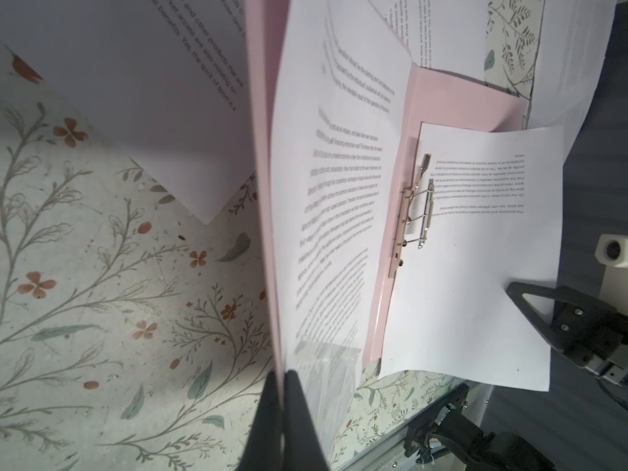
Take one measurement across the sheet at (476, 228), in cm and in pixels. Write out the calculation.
Actual size ~ 29.3 cm
Endpoints: (464, 377), (484, 132)
Size in the image = sqrt((484 - 464)**2 + (377 - 132)**2) = 246 px
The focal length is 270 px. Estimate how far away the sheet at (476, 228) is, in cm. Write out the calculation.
Depth = focal length * actual size / size in the image = 270 * 29.3 / 246 = 32.2 cm
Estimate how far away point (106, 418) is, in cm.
17.6
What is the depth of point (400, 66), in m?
0.227
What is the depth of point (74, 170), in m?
0.134
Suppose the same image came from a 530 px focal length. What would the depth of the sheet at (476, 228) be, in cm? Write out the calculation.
Depth = focal length * actual size / size in the image = 530 * 29.3 / 246 = 63.1 cm
